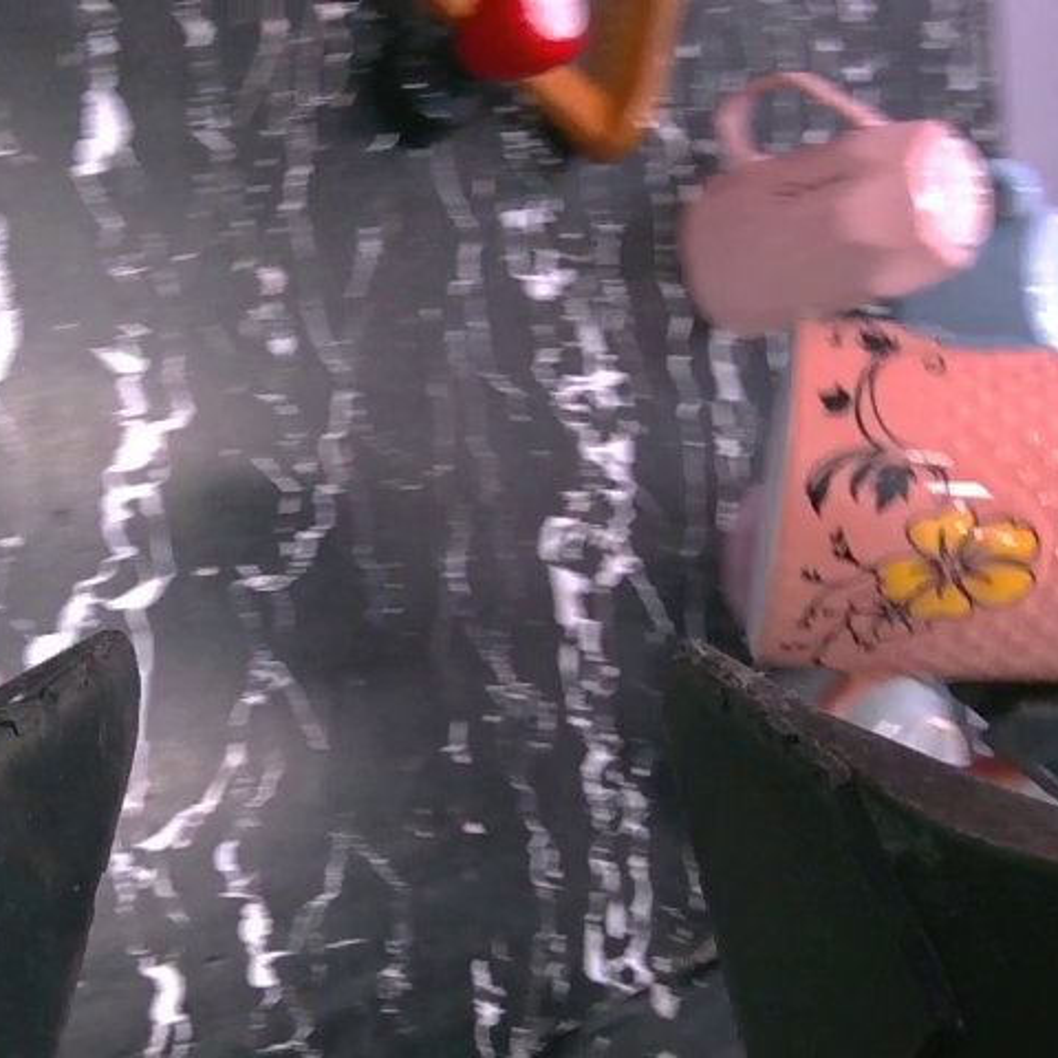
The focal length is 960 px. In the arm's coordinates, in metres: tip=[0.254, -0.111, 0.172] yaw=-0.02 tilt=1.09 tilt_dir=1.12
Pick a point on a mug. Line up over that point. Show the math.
Mug: at (836, 225)
Spot straight below the gripper: (59, 623)
Gap right in the image ≈ 0.303 m
Gap up in the image ≈ 0.166 m
Image right, in the arm's axes = (cos(yaw), sin(yaw)) = (cos(-0.02), sin(-0.02)) = (1.000, -0.020)
Image up, in the arm's axes = (-sin(yaw), cos(yaw)) = (0.020, 1.000)
Move = gap right × image right + gap up × image up = 0.303 × (1.000, -0.020) + 0.166 × (0.020, 1.000) = (0.306, 0.160) m
Target = tip + move = (0.254, -0.111) + (0.306, 0.160) = (0.560, 0.049) m
Distance to move = √(0.306² + 0.160²) = 0.345 m
Lined up already (within 0.02 m)? 0.345 ≥ 0.02, so no
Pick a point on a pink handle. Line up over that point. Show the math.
Pink handle: at (737, 109)
Spot straight below the gripper: (59, 623)
Gap right in the image ≈ 0.316 m
Gap up in the image ≈ 0.245 m
Image right, in the arm's axes = (cos(yaw), sin(yaw)) = (cos(-0.02), sin(-0.02)) = (1.000, -0.020)
Image up, in the arm's axes = (-sin(yaw), cos(yaw)) = (0.020, 1.000)
Move = gap right × image right + gap up × image up = 0.316 × (1.000, -0.020) + 0.245 × (0.020, 1.000) = (0.321, 0.239) m
Target = tip + move = (0.254, -0.111) + (0.321, 0.239) = (0.575, 0.128) m
Distance to move = √(0.321² + 0.239²) = 0.400 m
Lined up already (within 0.02 m)? 0.400 ≥ 0.02, so no
